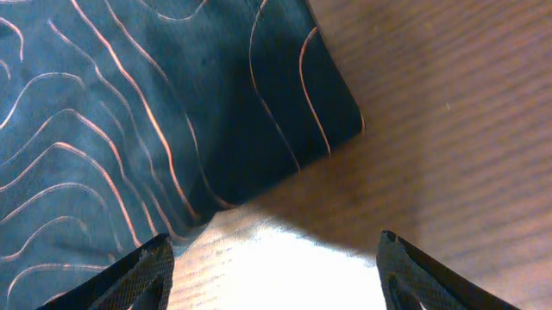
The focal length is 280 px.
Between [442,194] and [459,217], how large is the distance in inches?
0.40

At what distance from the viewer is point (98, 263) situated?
140 millimetres

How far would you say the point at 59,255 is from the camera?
0.146 metres

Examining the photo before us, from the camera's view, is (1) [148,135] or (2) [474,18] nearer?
(2) [474,18]

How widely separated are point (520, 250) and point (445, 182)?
0.112 feet

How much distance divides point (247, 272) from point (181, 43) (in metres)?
0.104

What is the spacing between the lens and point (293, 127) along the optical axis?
0.113m

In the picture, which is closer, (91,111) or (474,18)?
(474,18)

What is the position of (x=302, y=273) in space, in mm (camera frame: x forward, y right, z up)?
(117, 12, -50)

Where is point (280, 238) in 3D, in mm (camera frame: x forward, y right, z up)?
(118, 3, -36)

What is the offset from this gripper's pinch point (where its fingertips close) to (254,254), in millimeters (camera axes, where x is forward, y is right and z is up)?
(27, -8, -9)

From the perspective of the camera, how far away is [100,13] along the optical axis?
128mm

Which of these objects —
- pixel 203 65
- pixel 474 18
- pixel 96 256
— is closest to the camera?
pixel 474 18

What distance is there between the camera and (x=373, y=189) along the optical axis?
10.8 cm

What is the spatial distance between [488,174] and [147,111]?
0.139 metres

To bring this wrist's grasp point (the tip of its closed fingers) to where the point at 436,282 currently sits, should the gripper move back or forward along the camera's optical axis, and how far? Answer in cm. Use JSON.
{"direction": "back", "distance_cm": 3.2}

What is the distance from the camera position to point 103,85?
13.1 cm

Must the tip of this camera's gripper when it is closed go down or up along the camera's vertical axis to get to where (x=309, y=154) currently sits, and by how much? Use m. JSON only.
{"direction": "up", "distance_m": 0.035}

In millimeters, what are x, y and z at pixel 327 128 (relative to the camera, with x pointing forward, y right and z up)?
(110, 21, 10)

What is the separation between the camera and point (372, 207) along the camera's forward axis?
109 mm

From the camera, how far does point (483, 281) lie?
0.334 feet

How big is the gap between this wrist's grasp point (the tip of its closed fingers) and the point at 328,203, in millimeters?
32

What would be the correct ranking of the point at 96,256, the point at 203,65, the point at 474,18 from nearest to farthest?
1. the point at 474,18
2. the point at 203,65
3. the point at 96,256

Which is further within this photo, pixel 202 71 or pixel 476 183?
pixel 202 71

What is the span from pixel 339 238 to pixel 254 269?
0.040 meters

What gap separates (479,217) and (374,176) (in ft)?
0.128

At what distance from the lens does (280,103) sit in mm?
114
